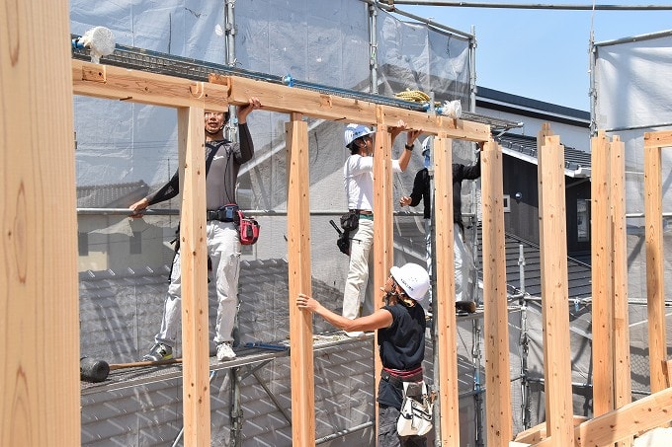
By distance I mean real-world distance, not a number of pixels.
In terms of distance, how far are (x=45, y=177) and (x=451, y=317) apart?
4826 millimetres

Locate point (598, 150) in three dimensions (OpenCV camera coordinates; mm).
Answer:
(2166, -604, 6367)

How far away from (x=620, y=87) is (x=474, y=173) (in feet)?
14.0

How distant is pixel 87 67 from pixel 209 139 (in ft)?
5.64

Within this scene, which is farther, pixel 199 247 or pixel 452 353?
pixel 452 353

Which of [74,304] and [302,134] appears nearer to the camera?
[74,304]

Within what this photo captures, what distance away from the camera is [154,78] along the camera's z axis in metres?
3.69

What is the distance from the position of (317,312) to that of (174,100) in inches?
60.1

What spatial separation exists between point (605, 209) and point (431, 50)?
10.8 feet

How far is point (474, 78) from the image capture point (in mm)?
9602

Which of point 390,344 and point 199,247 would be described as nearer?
point 199,247

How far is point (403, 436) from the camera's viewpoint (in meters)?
5.13

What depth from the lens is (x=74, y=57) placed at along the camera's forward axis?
12.9ft

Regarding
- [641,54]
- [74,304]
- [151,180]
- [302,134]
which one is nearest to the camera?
[74,304]

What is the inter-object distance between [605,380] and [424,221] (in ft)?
9.82

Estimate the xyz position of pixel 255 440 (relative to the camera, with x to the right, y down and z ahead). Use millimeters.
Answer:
(-678, 1830, 6492)

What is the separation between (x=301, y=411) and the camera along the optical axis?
462 centimetres

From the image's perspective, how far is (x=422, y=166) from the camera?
345 inches

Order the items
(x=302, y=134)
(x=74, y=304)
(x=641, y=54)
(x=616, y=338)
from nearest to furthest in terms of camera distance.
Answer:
(x=74, y=304)
(x=302, y=134)
(x=616, y=338)
(x=641, y=54)

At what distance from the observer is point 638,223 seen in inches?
398

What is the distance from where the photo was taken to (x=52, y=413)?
3.58 feet

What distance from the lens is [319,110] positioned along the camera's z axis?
479cm

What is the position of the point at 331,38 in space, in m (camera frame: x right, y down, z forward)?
(-0.04, -1.76, 7.33)
